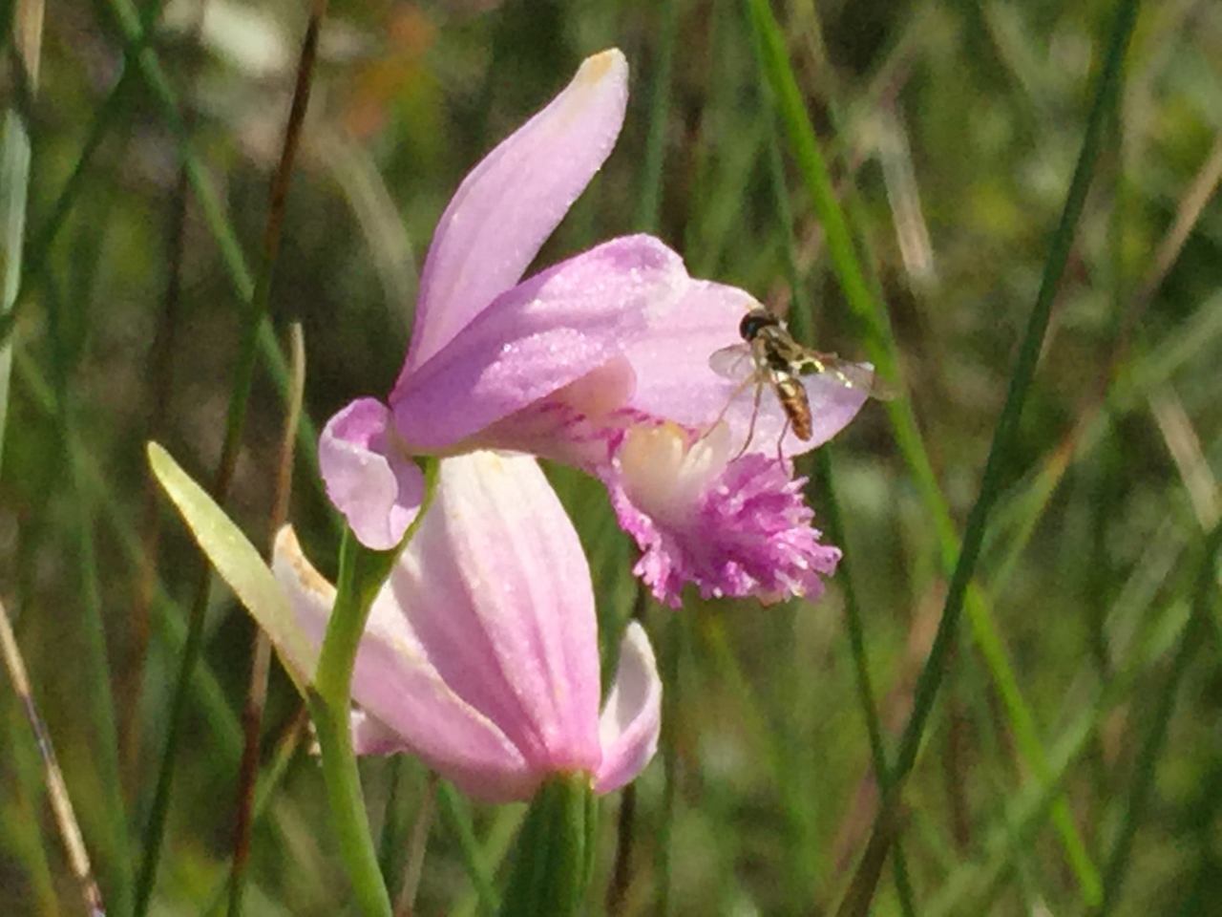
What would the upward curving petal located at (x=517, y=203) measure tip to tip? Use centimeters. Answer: Around 2.1 centimeters long.
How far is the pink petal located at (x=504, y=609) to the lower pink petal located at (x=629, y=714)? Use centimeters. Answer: Around 1.0 centimeters, point to point.
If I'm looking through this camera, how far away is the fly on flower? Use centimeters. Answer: That's 14.8 centimeters.
